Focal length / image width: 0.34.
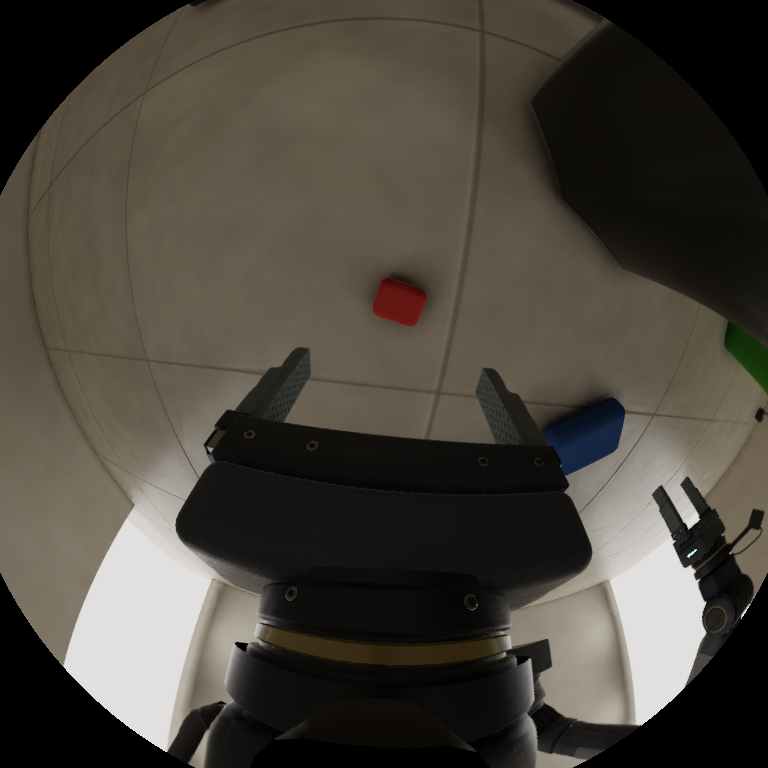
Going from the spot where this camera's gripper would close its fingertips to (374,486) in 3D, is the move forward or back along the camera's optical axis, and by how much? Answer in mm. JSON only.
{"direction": "back", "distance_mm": 101}

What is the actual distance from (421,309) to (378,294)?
0.055 m

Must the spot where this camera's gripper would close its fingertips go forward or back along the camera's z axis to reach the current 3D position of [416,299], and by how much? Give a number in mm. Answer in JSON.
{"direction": "forward", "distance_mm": 127}

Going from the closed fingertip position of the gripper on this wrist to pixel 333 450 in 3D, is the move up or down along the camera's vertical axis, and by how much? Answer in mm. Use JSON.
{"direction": "down", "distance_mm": 27}

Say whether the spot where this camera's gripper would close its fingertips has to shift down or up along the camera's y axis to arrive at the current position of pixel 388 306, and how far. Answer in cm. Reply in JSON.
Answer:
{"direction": "up", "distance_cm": 8.3}

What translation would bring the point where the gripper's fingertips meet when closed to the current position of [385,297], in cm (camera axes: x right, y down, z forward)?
(-0.6, -9.3, 12.8)

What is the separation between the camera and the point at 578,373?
1.164 feet

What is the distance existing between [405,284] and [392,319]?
46 mm

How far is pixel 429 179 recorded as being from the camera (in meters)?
0.237

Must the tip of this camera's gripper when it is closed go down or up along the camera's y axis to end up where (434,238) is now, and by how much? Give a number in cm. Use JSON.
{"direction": "up", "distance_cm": 16.9}

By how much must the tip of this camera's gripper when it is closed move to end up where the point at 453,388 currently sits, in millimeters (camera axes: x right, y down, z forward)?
(99, 15, 221)

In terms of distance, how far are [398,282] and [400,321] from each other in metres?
0.048

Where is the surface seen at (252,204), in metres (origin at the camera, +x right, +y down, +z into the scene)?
(-0.176, -0.240, 0.255)

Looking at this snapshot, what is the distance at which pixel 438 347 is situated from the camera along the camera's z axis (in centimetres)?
35.2

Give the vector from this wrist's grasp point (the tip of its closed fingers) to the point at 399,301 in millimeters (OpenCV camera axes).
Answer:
(11, -89, 129)

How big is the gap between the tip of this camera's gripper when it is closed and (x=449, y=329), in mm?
203

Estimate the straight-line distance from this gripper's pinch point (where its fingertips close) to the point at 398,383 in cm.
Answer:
22.3

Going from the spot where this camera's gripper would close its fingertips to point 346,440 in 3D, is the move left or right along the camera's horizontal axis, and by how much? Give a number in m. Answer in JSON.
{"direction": "left", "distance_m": 0.019}

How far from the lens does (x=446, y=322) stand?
0.333 metres

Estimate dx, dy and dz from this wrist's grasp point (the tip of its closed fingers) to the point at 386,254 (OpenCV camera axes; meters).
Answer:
(-0.004, -0.151, 0.128)
